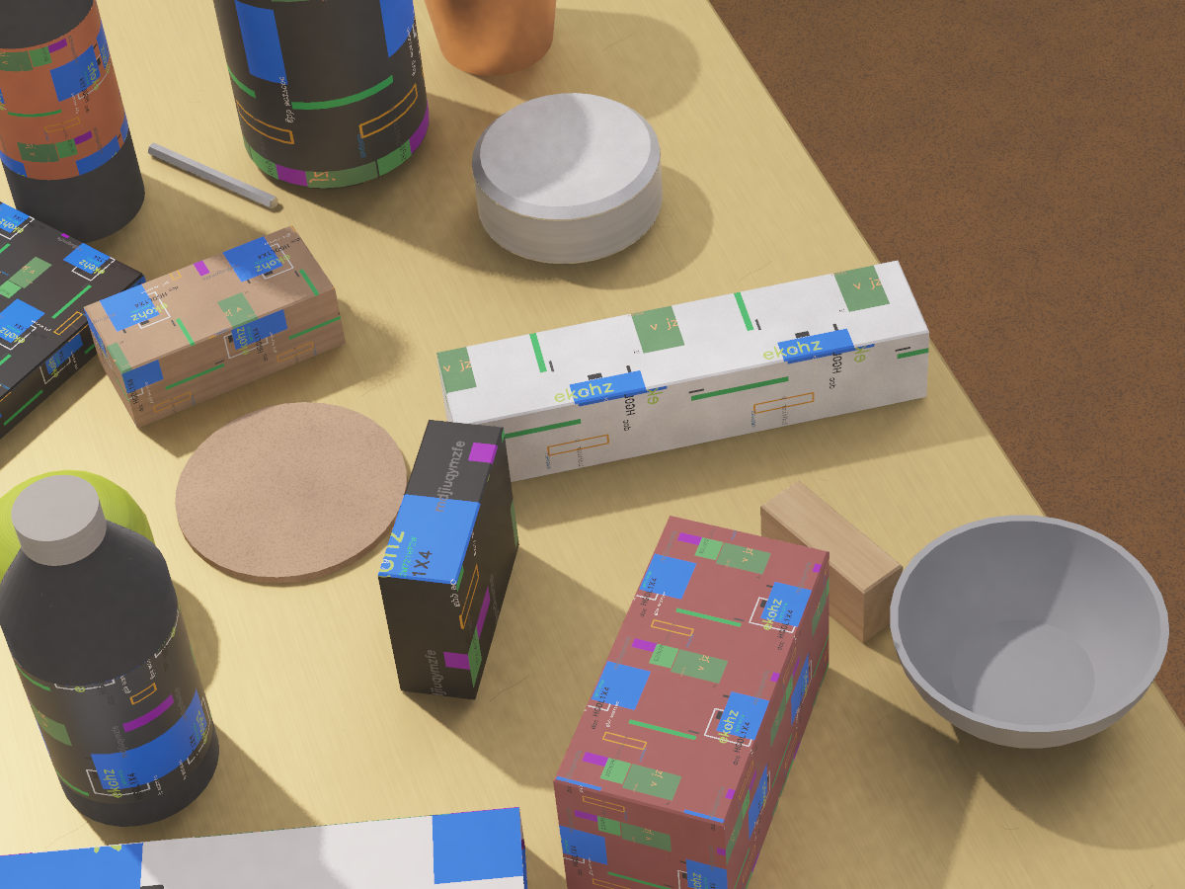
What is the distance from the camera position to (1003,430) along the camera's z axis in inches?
88.23

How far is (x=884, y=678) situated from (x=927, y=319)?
1.378 m

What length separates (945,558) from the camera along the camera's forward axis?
0.988 meters

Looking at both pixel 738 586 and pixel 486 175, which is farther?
pixel 486 175

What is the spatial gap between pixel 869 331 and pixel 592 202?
148mm

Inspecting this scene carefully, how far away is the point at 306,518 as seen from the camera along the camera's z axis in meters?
1.058

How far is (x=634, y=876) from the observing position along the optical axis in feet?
2.985

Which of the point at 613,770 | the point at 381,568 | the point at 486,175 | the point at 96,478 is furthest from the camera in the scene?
the point at 486,175

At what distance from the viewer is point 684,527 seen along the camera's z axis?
0.954 meters

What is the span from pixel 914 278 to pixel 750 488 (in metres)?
1.348

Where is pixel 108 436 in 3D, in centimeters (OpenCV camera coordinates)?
(-20.8, -0.4, 110.3)

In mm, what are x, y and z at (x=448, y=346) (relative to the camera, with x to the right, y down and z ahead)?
(-63, -43, 1126)

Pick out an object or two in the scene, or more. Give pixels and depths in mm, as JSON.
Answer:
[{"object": "box", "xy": [215, 325], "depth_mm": 1093}]

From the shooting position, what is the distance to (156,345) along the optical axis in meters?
1.088

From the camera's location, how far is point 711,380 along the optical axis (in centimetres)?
105.0

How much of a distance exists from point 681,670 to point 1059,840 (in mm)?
154

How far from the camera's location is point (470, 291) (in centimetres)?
114.8

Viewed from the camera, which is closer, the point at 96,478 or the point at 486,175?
the point at 96,478
